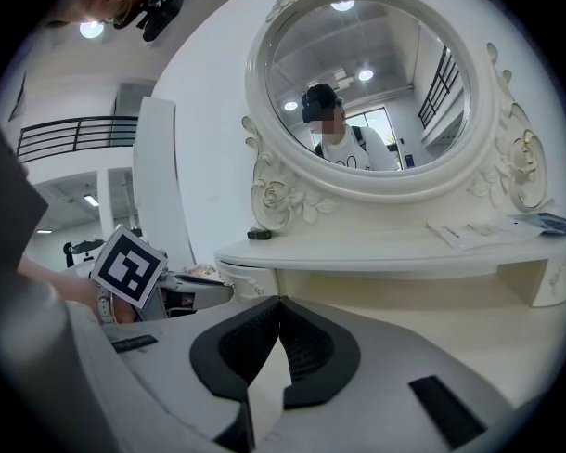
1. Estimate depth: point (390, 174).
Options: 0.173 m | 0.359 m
0.173 m
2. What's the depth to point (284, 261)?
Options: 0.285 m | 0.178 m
0.178 m
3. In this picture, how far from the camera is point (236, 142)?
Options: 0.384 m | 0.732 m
0.384 m
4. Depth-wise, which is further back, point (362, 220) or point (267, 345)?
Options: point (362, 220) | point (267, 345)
point (362, 220)
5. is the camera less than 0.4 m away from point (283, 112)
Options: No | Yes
Yes
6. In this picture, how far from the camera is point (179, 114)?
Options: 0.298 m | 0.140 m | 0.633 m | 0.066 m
0.633 m
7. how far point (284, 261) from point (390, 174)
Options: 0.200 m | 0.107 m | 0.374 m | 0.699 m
0.200 m
